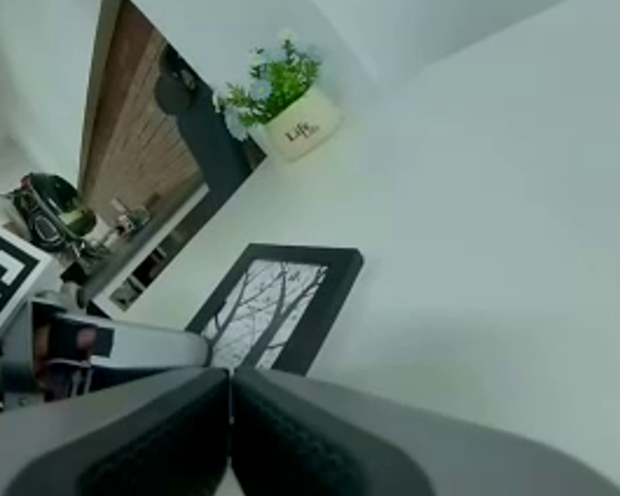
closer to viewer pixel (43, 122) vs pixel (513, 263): Pixel (513, 263).
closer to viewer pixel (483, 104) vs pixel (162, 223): Pixel (483, 104).
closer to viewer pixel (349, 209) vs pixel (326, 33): Pixel (349, 209).
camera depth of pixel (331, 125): 528 millimetres.
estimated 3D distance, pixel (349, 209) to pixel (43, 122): 2992 millimetres.
